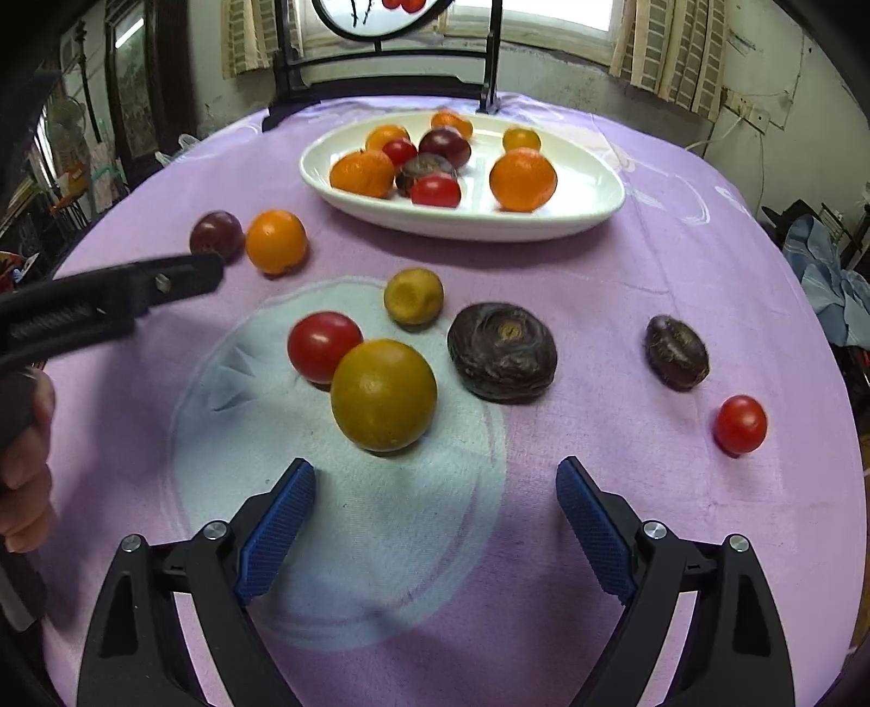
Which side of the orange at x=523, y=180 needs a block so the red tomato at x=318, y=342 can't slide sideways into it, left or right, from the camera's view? left
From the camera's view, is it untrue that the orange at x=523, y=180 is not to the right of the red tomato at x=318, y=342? yes
